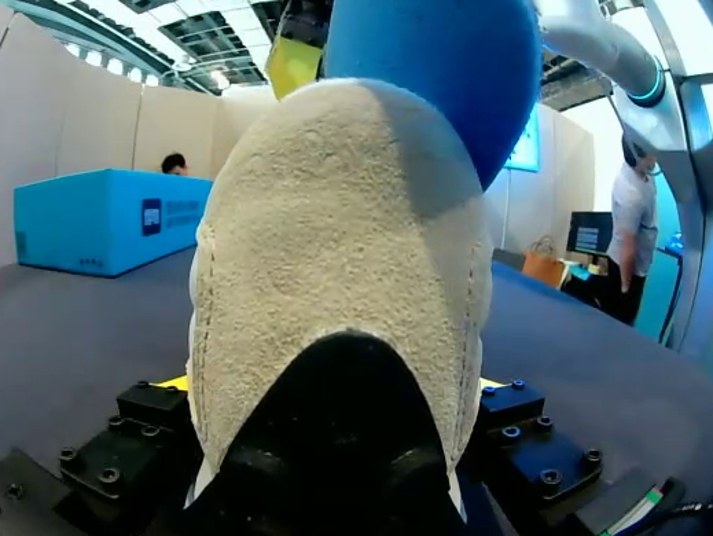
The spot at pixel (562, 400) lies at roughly 0.133 meters from the camera.
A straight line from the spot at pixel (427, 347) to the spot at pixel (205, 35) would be 5.745 meters long.
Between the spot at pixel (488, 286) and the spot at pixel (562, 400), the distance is 0.136 meters.
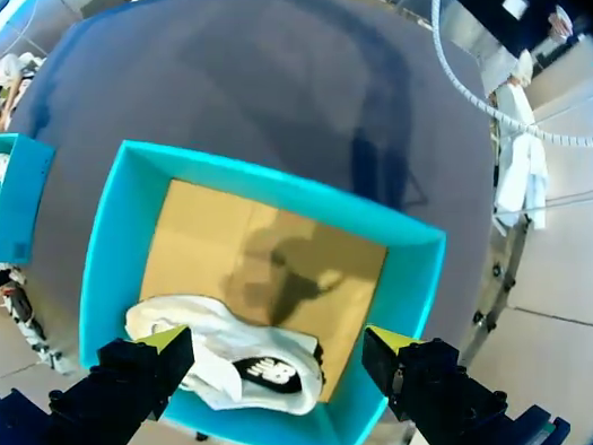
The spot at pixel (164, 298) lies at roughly 0.288 meters from the camera.
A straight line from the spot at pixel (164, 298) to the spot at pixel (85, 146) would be 0.396 meters long.
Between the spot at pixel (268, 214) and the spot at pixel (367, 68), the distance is 0.360 meters.
